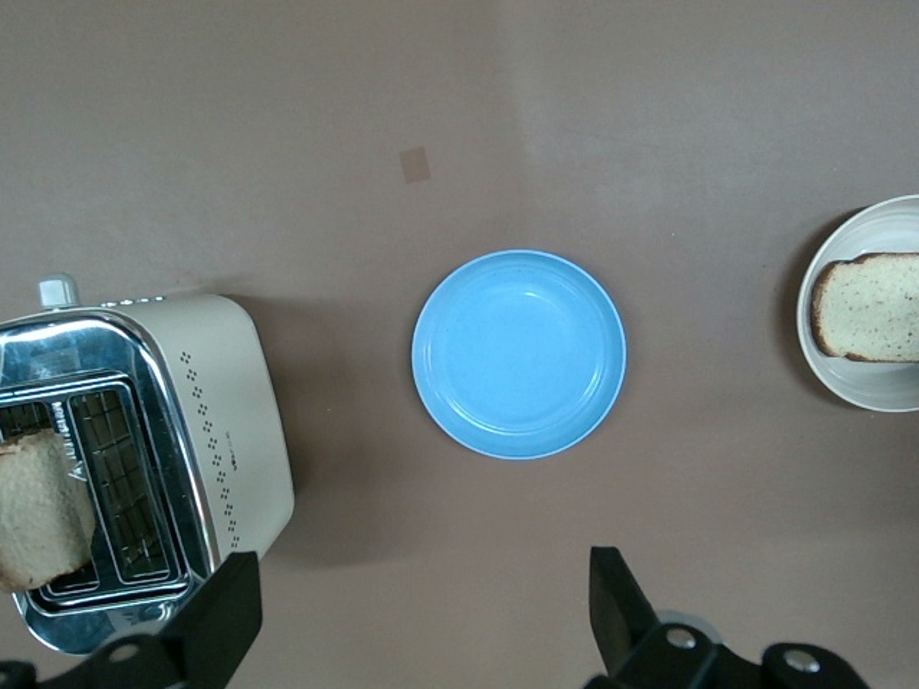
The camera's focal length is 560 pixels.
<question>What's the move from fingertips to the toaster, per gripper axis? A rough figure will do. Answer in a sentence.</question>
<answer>For the tool tip to get to the toaster, move it 0.20 m left, 0.02 m up and 0.21 m forward.</answer>
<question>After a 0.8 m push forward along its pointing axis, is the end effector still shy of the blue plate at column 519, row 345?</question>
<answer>no</answer>
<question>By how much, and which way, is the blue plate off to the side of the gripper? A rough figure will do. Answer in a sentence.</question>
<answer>The lateral shift required before the jaws line up with the blue plate is 0.06 m right.</answer>
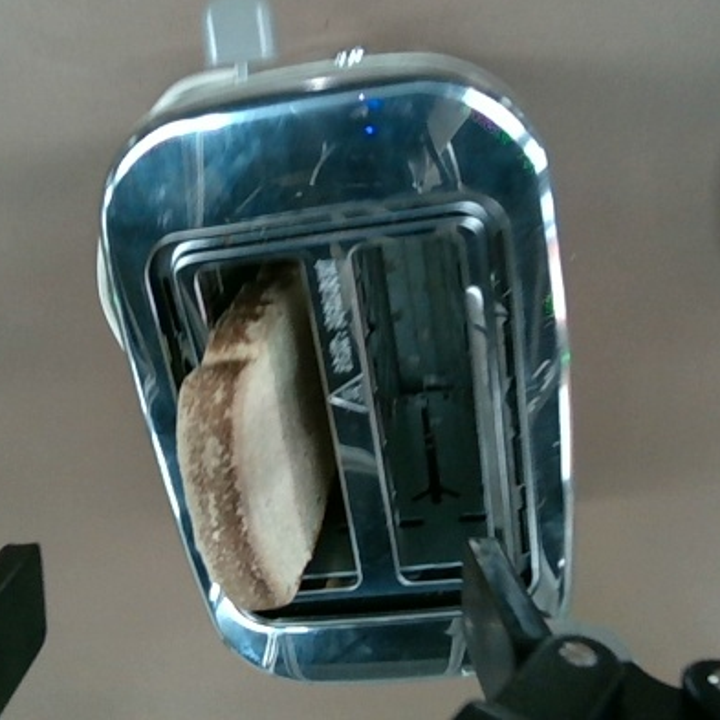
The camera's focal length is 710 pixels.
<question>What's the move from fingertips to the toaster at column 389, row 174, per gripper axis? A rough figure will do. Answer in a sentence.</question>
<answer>For the tool tip to get to the toaster, move it 0.04 m right, 0.09 m up and 0.06 m forward.</answer>
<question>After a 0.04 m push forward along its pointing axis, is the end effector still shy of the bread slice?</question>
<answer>yes</answer>
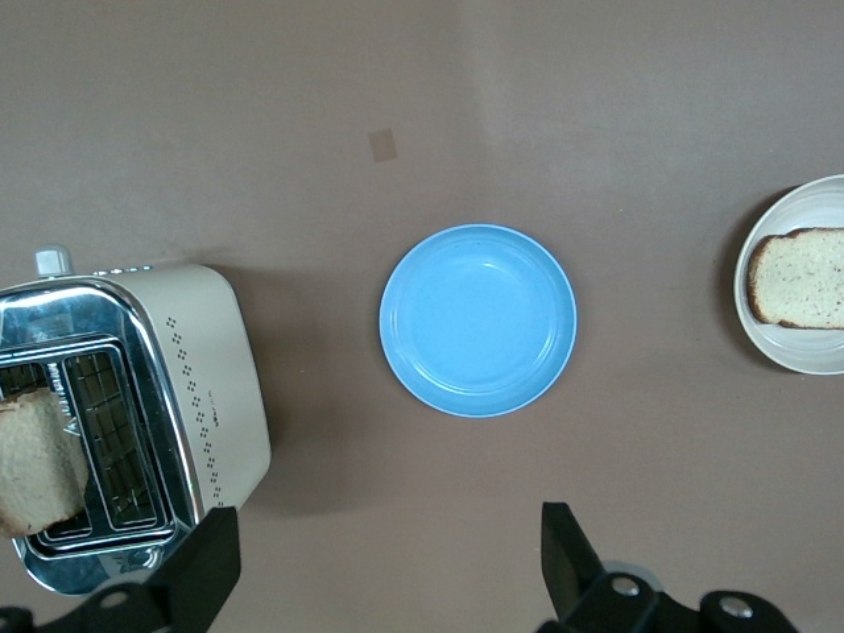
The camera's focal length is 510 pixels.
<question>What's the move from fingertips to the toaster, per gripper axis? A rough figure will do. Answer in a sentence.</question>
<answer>For the tool tip to get to the toaster, move it 0.20 m left, 0.02 m up and 0.20 m forward.</answer>
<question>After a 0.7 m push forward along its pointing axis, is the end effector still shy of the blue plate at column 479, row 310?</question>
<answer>no</answer>
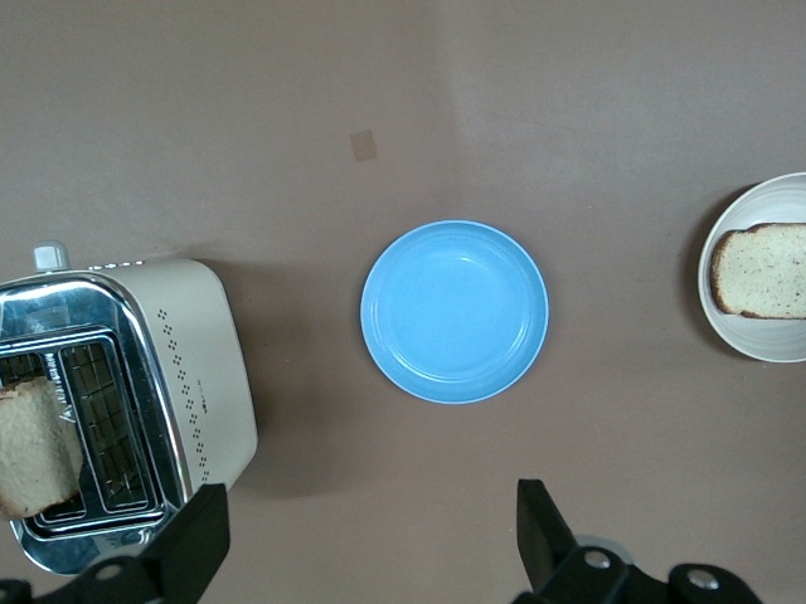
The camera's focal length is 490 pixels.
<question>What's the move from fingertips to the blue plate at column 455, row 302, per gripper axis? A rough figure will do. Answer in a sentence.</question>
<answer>For the tool tip to get to the blue plate, move it 0.06 m right, 0.03 m up and 0.37 m forward.</answer>
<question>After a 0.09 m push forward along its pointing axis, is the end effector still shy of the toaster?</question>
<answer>yes</answer>
